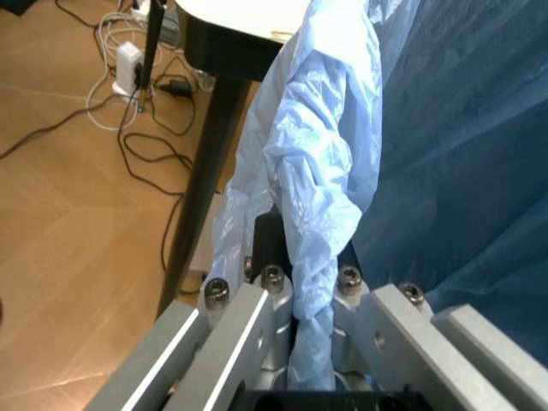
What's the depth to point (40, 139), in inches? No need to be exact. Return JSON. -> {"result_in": 36}
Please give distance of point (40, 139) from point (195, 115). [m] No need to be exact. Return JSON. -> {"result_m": 0.57}
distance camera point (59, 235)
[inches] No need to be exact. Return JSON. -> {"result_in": 32}
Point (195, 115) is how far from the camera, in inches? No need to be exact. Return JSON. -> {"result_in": 50}
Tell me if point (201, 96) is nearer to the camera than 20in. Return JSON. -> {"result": false}
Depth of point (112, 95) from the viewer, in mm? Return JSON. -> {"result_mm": 1130}
